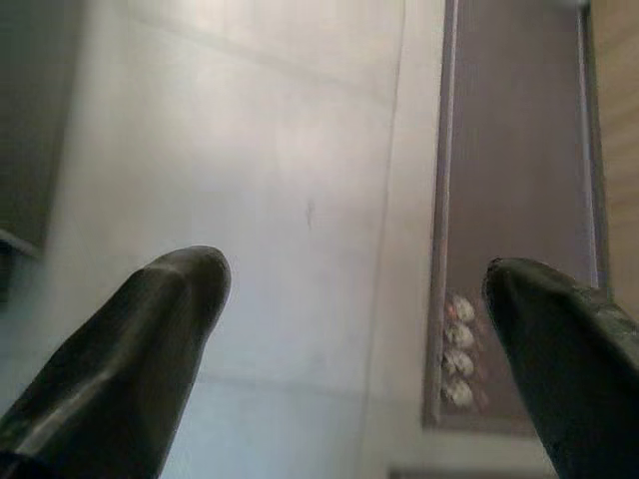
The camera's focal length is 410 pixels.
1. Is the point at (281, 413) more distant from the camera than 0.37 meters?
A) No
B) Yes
B) Yes
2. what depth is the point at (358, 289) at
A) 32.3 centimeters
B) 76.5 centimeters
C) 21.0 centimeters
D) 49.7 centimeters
B) 76.5 centimeters
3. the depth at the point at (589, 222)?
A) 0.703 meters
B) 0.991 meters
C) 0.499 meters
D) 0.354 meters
B) 0.991 meters
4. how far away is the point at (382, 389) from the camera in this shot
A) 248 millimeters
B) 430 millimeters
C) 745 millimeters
C) 745 millimeters
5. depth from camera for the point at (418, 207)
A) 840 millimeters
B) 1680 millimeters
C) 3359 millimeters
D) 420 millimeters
A) 840 millimeters
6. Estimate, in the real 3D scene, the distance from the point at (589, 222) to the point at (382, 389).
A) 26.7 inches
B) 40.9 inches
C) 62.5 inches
A) 26.7 inches
